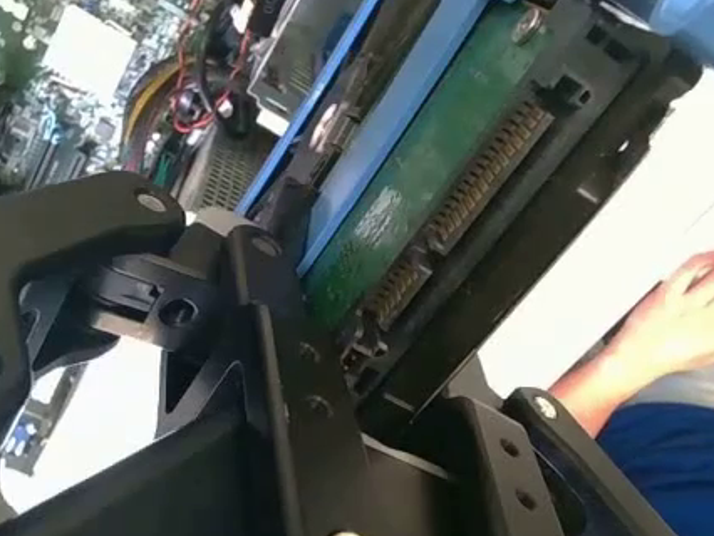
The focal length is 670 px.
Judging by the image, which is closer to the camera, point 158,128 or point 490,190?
point 490,190

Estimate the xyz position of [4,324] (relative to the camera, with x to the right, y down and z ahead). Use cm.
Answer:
(-3.9, 0.6, 7.1)

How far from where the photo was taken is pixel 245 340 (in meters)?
0.092

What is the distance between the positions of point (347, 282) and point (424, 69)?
0.040 m

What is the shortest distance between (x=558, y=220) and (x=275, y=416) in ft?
0.162

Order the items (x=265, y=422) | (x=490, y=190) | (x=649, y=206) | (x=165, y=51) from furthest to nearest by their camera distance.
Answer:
(x=649, y=206) → (x=165, y=51) → (x=490, y=190) → (x=265, y=422)

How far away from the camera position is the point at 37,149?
16.64 inches

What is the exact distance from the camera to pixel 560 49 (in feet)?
0.299

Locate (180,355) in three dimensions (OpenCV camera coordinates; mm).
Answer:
(-30, 15, 112)

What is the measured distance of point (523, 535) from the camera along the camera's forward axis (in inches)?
3.36

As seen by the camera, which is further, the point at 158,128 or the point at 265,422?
the point at 158,128

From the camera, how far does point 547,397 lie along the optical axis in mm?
126

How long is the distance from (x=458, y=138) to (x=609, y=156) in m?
0.023

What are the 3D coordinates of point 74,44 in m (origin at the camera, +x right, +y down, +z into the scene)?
(-0.170, -0.135, 0.386)

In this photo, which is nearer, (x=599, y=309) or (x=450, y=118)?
(x=450, y=118)

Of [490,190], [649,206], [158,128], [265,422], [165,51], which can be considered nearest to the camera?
[265,422]

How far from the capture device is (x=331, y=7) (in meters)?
0.270

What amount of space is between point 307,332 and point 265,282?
0.045 feet

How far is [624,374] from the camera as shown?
664mm

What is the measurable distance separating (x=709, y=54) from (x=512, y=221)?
32mm

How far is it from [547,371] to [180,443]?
53.7cm

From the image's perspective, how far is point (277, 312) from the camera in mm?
97

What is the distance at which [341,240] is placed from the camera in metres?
0.126
